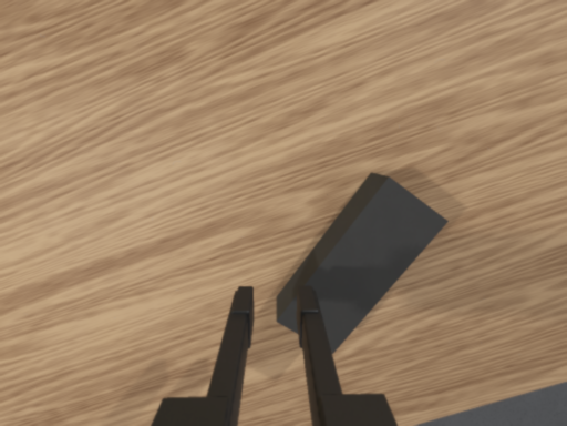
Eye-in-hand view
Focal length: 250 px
(1) Which one's further back, the spot at pixel (x=502, y=281) or the spot at pixel (x=200, y=60)?
[A] the spot at pixel (x=502, y=281)
[B] the spot at pixel (x=200, y=60)
Solution: A
(2) What's the distance from my viewpoint to the spot at pixel (x=280, y=57)?
[A] 3.6 in
[B] 5.9 in
Solution: B
(3) distance from camera to the block at pixel (x=361, y=255)?
[A] 4.1 in
[B] 6.0 in
Solution: B
(4) Guess how far the spot at pixel (x=22, y=107) is from the lens.
[A] 13.4 in
[B] 2.8 in
[C] 1.3 in
[D] 6.1 in
Solution: D
(5) In the actual world, the block at pixel (x=361, y=255) is how far from the spot at pixel (x=475, y=100)?
[A] 10.1 in
[B] 4.9 in
Solution: B
